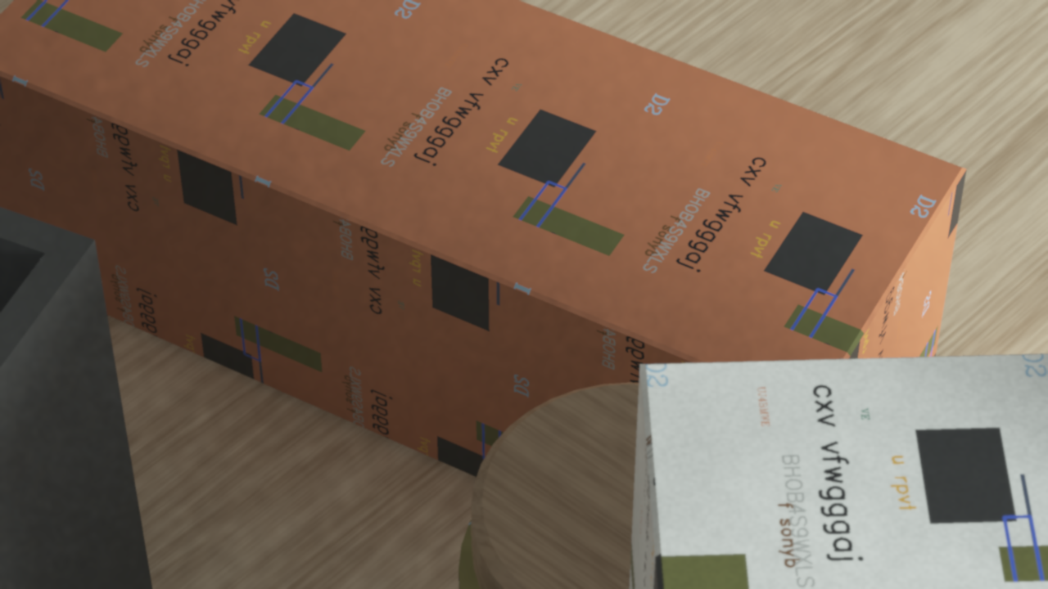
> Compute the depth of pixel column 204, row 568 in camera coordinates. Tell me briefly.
The camera is 646mm from pixel column 204, row 568.
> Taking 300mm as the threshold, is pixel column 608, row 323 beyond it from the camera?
yes
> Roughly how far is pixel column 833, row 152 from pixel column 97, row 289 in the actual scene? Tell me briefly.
Best guess: 201mm.
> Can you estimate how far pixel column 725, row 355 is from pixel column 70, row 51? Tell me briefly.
I get 168mm.
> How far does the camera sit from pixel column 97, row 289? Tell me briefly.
Approximately 488mm.
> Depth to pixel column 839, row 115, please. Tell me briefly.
It's about 739mm away.
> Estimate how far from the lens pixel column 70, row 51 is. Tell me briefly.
Estimated at 651mm.
